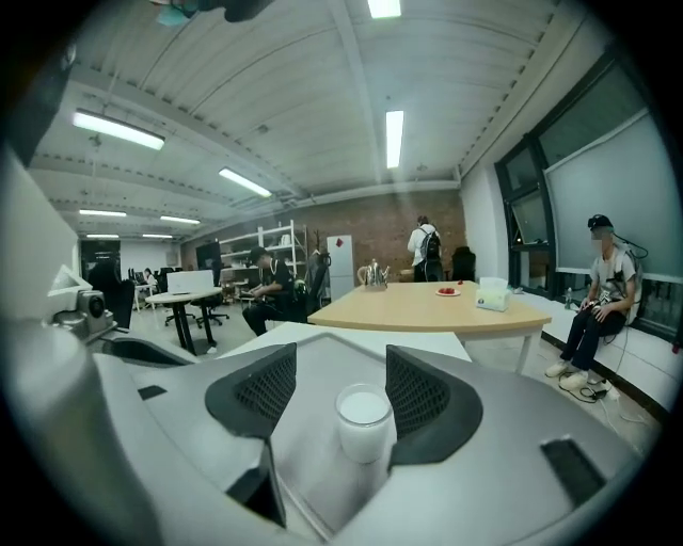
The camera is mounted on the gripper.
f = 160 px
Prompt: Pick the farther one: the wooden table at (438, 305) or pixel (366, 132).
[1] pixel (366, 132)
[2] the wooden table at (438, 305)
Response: [1] pixel (366, 132)

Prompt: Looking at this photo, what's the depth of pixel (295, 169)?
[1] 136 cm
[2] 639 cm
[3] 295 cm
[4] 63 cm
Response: [3] 295 cm

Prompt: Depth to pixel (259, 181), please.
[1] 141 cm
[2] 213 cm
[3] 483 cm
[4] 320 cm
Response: [4] 320 cm

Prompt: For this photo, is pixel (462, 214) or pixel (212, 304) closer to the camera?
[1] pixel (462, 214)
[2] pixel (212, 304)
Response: [2] pixel (212, 304)

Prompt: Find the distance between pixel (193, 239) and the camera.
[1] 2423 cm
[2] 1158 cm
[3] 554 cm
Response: [3] 554 cm

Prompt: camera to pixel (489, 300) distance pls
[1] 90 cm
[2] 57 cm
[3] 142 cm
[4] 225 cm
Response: [2] 57 cm

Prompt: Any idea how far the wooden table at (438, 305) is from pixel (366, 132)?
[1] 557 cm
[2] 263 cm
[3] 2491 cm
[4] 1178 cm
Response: [2] 263 cm

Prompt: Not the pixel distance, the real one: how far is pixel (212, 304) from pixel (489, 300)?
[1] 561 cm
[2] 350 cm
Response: [2] 350 cm

